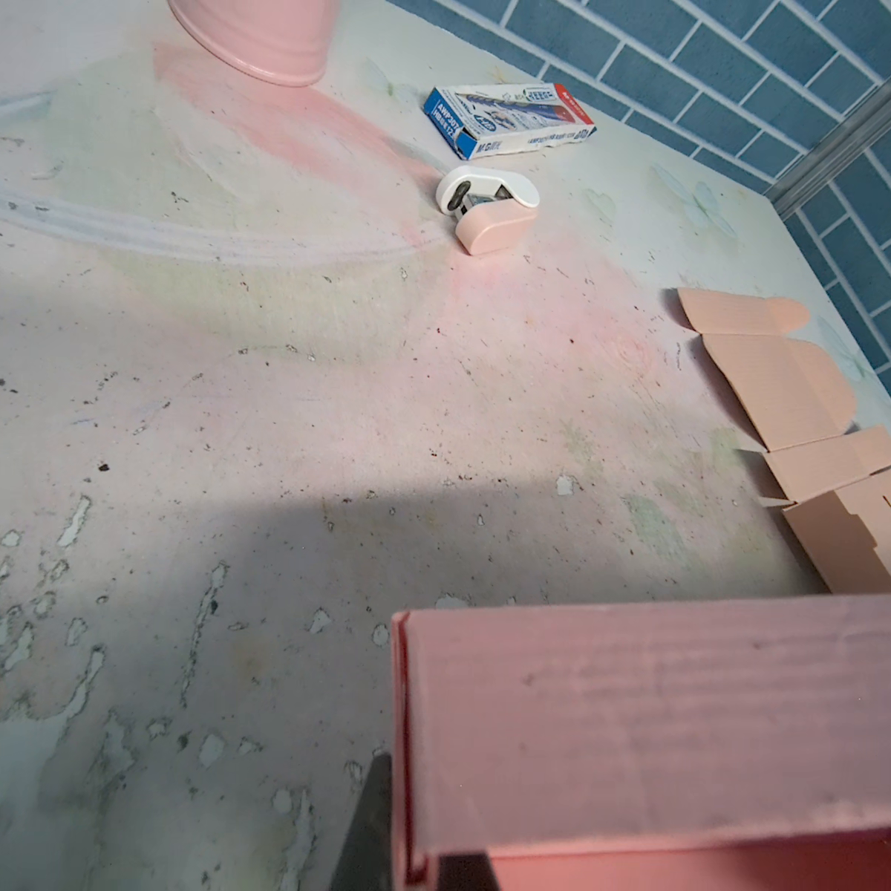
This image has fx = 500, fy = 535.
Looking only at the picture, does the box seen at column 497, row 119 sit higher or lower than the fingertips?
higher
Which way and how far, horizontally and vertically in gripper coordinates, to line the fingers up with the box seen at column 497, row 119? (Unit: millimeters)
right by 73mm; up by 149mm
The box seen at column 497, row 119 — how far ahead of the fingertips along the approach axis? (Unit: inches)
approximately 15.1in
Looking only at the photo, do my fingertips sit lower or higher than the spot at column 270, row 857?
higher
